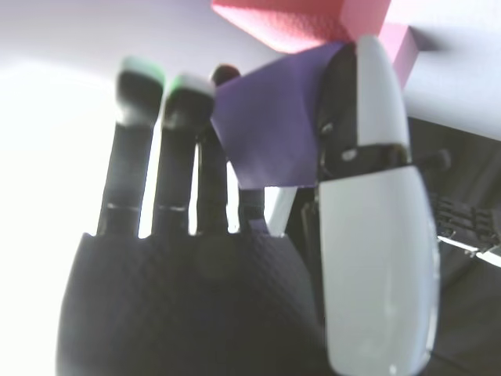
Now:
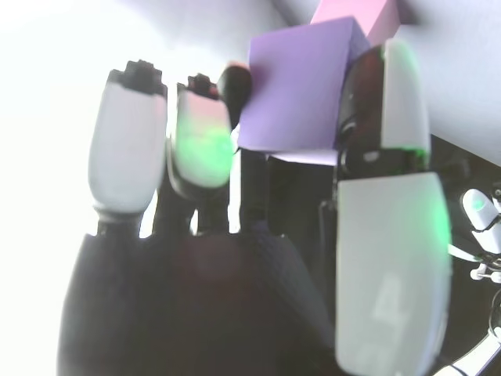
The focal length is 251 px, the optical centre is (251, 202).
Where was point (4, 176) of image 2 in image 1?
[63, 250]
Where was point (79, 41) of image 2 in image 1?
[113, 124]
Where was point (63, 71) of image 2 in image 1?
[103, 152]
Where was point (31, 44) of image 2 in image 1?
[74, 136]
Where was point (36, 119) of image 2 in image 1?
[85, 197]
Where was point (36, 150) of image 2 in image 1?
[87, 222]
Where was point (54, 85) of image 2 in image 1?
[97, 166]
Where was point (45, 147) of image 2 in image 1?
[94, 219]
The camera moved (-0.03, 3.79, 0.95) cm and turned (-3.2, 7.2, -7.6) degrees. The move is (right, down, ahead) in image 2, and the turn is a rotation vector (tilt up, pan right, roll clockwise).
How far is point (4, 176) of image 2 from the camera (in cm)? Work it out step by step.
Match in image 1: (63, 250)
Lens distortion: too large to triangulate
Depth by eye ≈ 25.8 cm
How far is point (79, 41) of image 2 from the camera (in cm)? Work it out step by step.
Match in image 1: (113, 124)
Lens distortion: too large to triangulate
Depth by eye ≈ 23.7 cm
